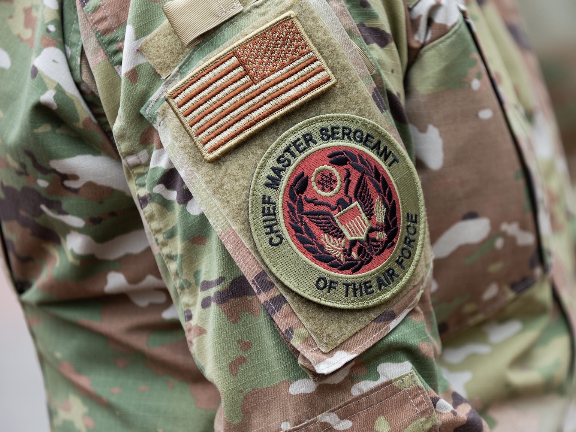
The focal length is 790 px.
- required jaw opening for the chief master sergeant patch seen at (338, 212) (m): 0.101
